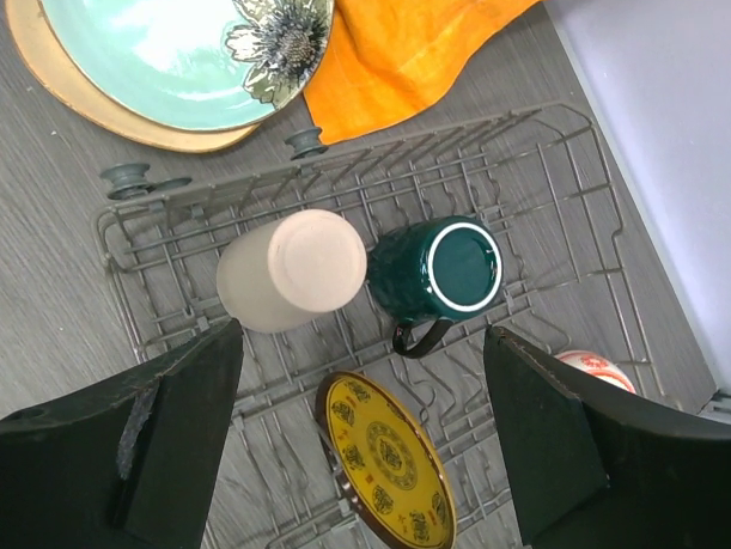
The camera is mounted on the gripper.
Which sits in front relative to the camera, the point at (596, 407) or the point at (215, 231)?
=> The point at (596, 407)
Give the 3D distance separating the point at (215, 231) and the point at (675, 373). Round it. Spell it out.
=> Twenty-three inches
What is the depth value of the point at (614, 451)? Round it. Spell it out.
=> Three inches
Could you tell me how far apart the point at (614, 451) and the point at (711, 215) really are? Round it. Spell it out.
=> Twenty-four inches
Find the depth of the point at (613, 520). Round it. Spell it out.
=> Three inches
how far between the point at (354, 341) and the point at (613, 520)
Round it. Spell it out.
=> Fourteen inches
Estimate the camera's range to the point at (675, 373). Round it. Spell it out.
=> Twenty-three inches
